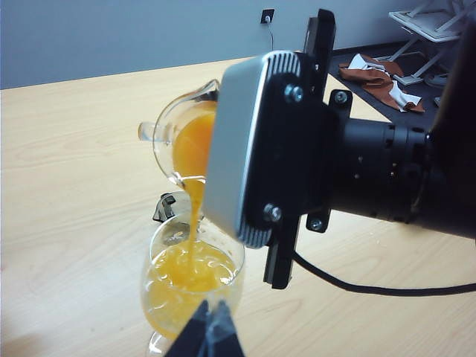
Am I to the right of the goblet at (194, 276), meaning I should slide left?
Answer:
yes
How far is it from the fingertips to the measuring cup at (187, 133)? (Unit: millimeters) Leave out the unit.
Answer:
134
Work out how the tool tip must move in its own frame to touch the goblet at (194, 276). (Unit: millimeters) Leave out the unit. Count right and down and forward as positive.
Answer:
-28, 99, 114
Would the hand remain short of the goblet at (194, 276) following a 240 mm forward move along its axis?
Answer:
no
